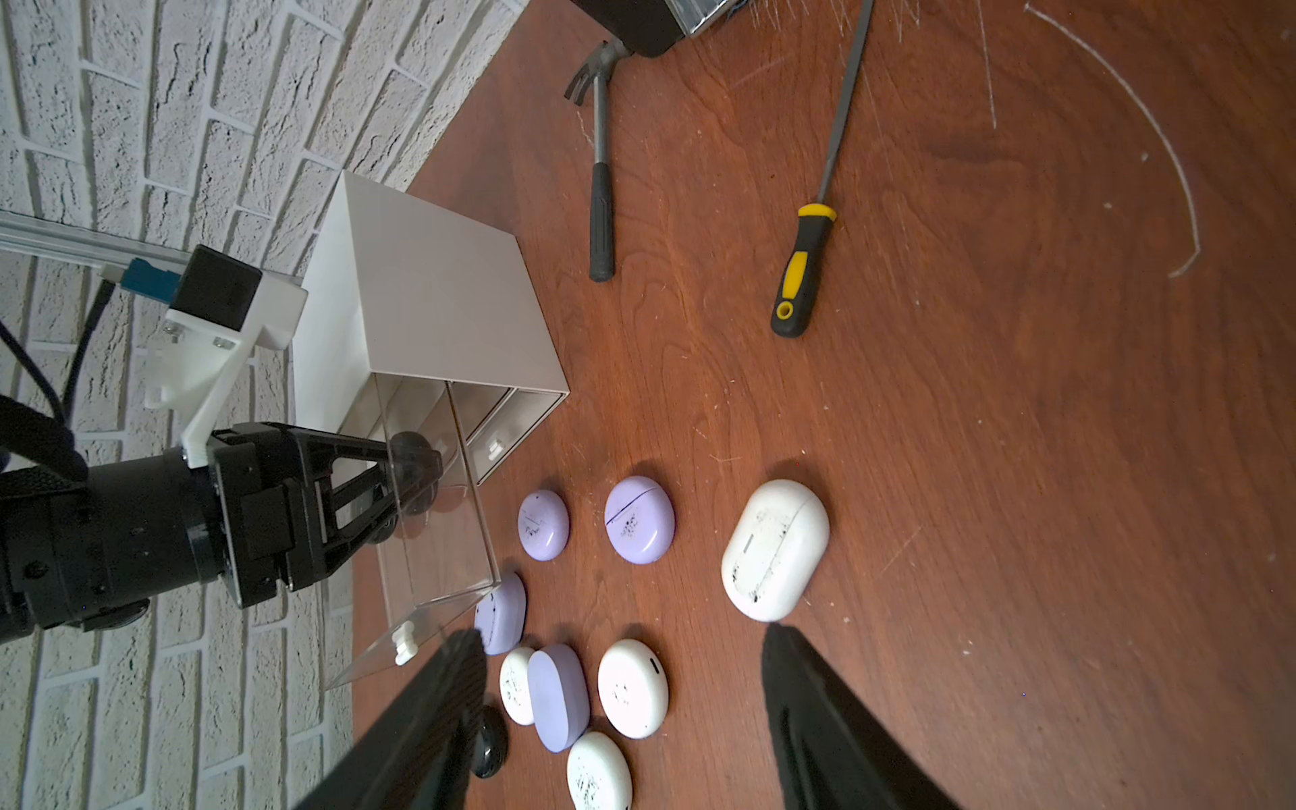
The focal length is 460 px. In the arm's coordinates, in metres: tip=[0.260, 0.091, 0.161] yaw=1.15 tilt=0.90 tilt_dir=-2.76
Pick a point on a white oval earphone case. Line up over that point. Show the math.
White oval earphone case: pixel (774, 549)
Going straight down, the gripper lands at: (855, 546)
Gap right in the picture ≈ -0.028 m
Gap up in the picture ≈ -0.003 m
Picture right, in the arm's axes = (cos(yaw), sin(yaw)) = (cos(1.15), sin(1.15)) = (0.408, 0.913)
Picture up, in the arm's axes = (-sin(yaw), cos(yaw)) = (-0.913, 0.408)
Move = gap right × picture right + gap up × picture up = -0.028 × (0.408, 0.913) + (-0.003) × (-0.913, 0.408) = (-0.009, -0.027) m
New position = tip + move = (0.260, 0.091) + (-0.009, -0.027) = (0.251, 0.064) m
Distance to move = √((-0.009)² + (-0.027)²) = 0.028 m
Lined up before the move (within 0.02 m)? 0.028 ≥ 0.02, so no
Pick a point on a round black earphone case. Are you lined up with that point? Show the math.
Round black earphone case: pixel (418, 449)
Going straight down, the gripper lands at: (855, 546)
Gap right in the picture ≈ -0.207 m
Gap up in the picture ≈ 0.040 m
Picture right, in the arm's axes = (cos(yaw), sin(yaw)) = (cos(1.15), sin(1.15)) = (0.408, 0.913)
Picture up, in the arm's axes = (-sin(yaw), cos(yaw)) = (-0.913, 0.408)
Move = gap right × picture right + gap up × picture up = -0.207 × (0.408, 0.913) + 0.040 × (-0.913, 0.408) = (-0.121, -0.173) m
New position = tip + move = (0.260, 0.091) + (-0.121, -0.173) = (0.139, -0.082) m
Distance to move = √((-0.121)² + (-0.173)²) = 0.211 m
Lined up (within 0.02 m)? 0.211 ≥ 0.02, so no
